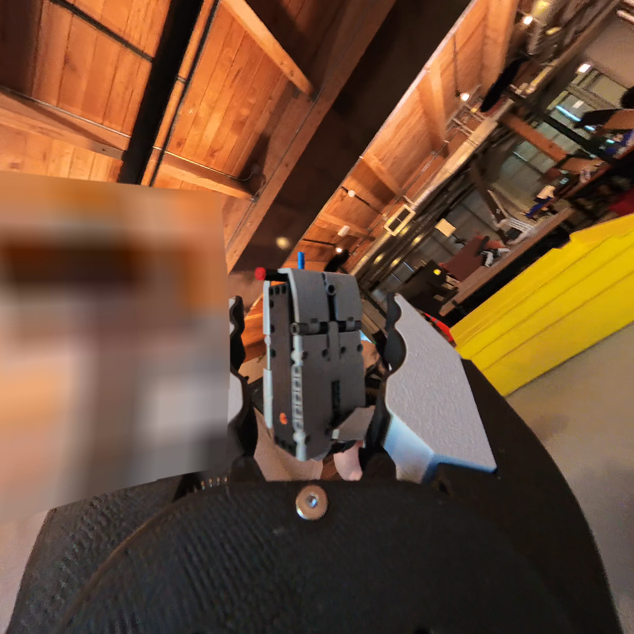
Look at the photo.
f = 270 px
Q: For this photo, is the spot at (301, 61) or the spot at (201, 516) closer to the camera? Reply in plain English.
A: The nearer to the camera, of the spot at (301, 61) and the spot at (201, 516), is the spot at (201, 516).
Q: What's the distance from my viewpoint to the spot at (156, 25)? Reply in plain English.
A: From the viewpoint of this photo, the spot at (156, 25) is 6.0 feet away.
Q: Estimate how far from the lens the spot at (7, 154) is. Reply in plain English.
A: The spot at (7, 154) lies at roughly 6.0 feet from the camera.
Q: Estimate the camera's range to the spot at (114, 52). Reply in plain English.
A: The camera sees the spot at (114, 52) at a depth of 5.9 feet.
Q: distance the spot at (284, 316) and the spot at (114, 52)
Reply in plain English.
A: Going straight from the spot at (284, 316) to the spot at (114, 52) covers 9.1 feet.
Q: Identify whichever of the spot at (284, 316) and the spot at (244, 235) lies farther from the camera. Reply in plain English.
A: Of the spot at (284, 316) and the spot at (244, 235), the camera is farther from the spot at (244, 235).
